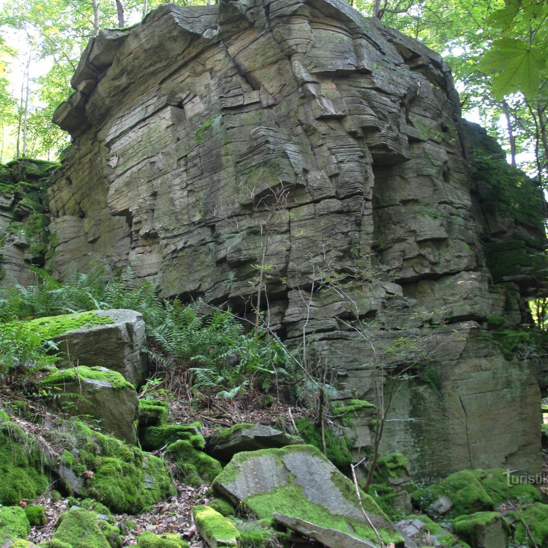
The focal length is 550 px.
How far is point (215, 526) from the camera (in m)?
4.098
